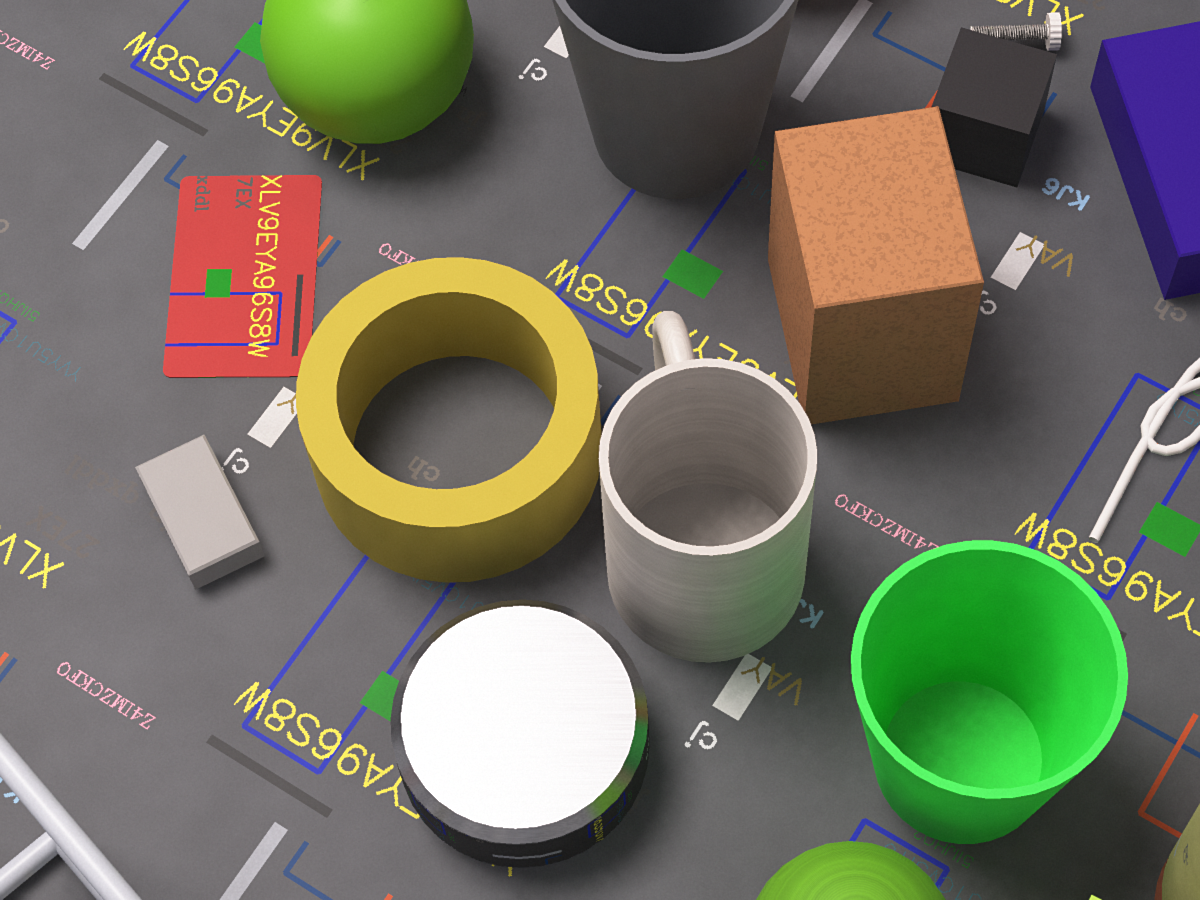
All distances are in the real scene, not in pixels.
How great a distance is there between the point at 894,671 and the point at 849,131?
183mm

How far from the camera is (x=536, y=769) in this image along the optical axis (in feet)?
2.714

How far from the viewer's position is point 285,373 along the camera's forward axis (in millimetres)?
932

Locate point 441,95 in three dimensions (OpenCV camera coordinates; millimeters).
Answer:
(-58, -131, 938)

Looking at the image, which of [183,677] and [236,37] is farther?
[236,37]

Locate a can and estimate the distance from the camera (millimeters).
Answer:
[521,733], 833 millimeters

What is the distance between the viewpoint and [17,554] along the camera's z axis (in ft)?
2.968

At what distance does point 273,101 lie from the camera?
0.984 meters

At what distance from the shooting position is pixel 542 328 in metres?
0.883

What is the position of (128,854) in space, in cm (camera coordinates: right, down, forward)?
(-15.8, 13.6, 85.5)

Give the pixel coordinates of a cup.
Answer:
[984,686]

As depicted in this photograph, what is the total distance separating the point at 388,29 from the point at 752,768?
29.3 centimetres

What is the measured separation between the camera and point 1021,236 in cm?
94.8

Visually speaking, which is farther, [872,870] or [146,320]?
[146,320]

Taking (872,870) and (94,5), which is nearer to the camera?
(872,870)

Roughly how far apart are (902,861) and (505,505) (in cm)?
17.8

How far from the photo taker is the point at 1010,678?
85.6 cm

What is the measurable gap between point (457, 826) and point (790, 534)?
14.3cm

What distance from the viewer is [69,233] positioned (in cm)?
96.1
